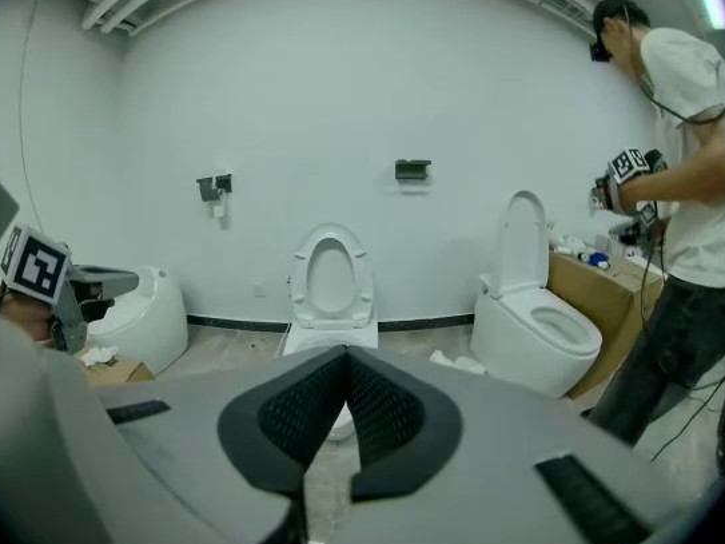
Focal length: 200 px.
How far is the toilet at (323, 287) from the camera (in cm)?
84.9
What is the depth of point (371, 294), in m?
0.82
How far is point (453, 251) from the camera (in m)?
1.16
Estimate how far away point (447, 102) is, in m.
0.92
